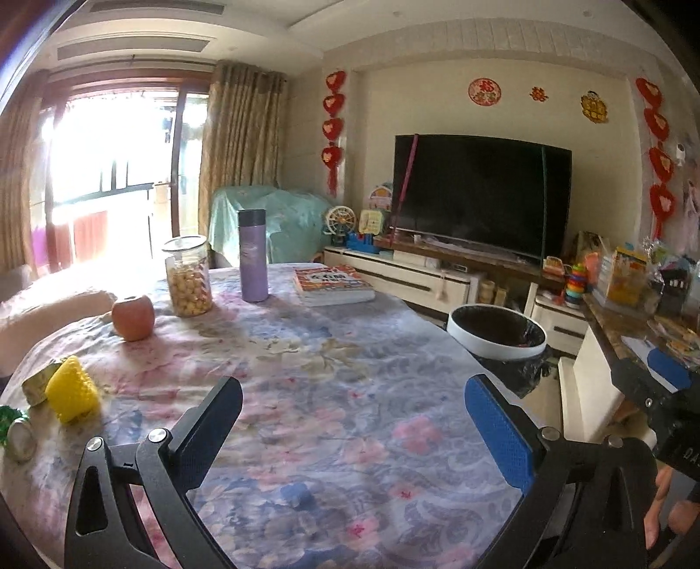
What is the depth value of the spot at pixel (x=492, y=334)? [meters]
0.529 m
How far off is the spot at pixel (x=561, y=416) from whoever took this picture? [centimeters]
70.9 cm
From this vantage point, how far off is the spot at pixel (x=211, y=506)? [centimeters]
14.2 cm
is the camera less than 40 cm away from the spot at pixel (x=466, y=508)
yes
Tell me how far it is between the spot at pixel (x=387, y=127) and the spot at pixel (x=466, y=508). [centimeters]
220.6 cm
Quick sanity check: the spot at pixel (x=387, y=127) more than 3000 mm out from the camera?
no
